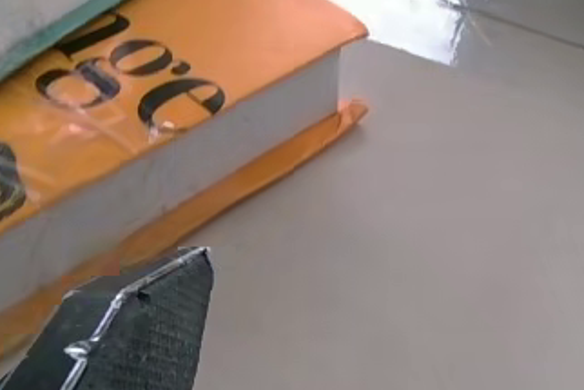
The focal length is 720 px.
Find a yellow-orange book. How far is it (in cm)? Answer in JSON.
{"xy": [153, 106], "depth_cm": 15.1}
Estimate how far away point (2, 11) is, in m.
0.145
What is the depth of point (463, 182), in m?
0.181
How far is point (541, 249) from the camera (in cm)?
16.6
